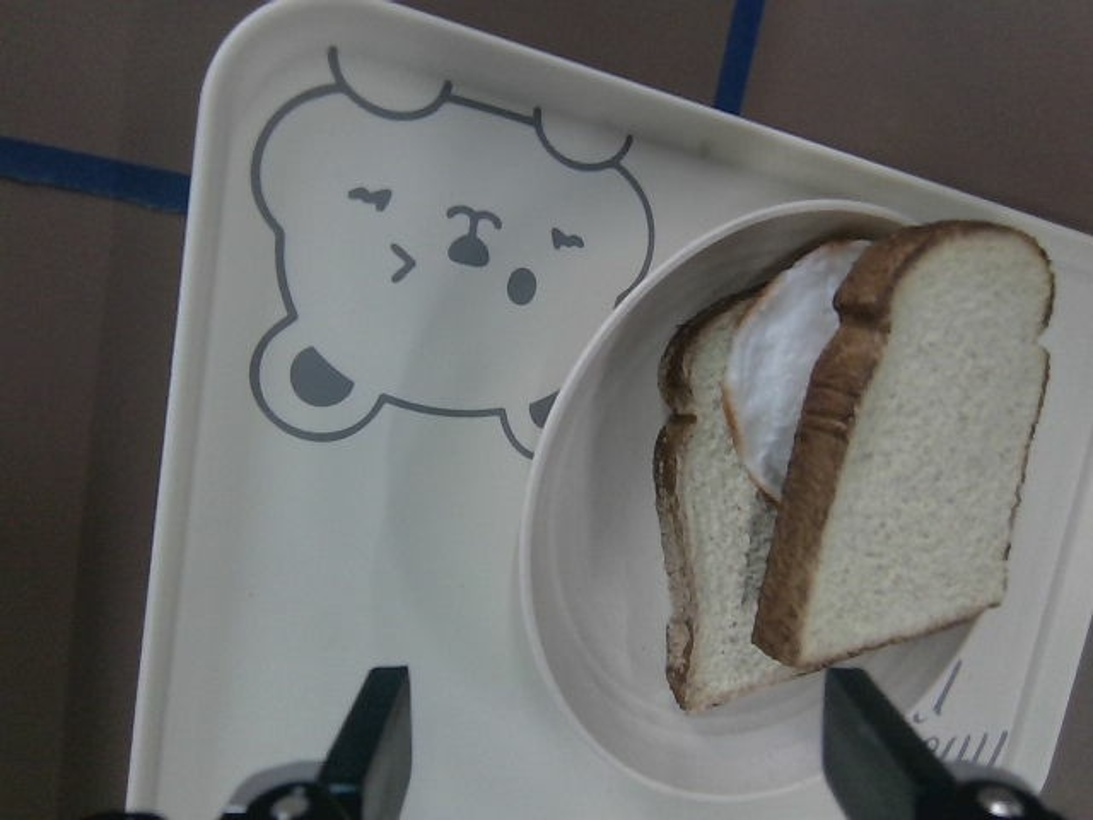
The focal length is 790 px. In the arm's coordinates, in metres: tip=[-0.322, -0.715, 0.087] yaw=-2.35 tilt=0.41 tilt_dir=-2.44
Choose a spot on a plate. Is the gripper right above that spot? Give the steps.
Plate: at (593, 585)
Going straight down, the gripper lands at: (477, 564)
Offset right in the image ≈ 0.040 m
Offset up in the image ≈ -0.014 m
Image right, in the arm's axes = (cos(yaw), sin(yaw)) = (cos(-2.35), sin(-2.35)) = (-0.703, -0.711)
Image up, in the arm's axes = (-sin(yaw), cos(yaw)) = (0.711, -0.703)
Move = offset right · image right + offset up · image up = 0.040 · (-0.703, -0.711) + (-0.014) · (0.711, -0.703) = (-0.038, -0.019) m
New position = tip + move = (-0.322, -0.715) + (-0.038, -0.019) = (-0.360, -0.734) m
Length of the move = √((-0.038)² + (-0.019)²) = 0.042 m
Lined up (within 0.02 m)? 0.042 ≥ 0.02, so no
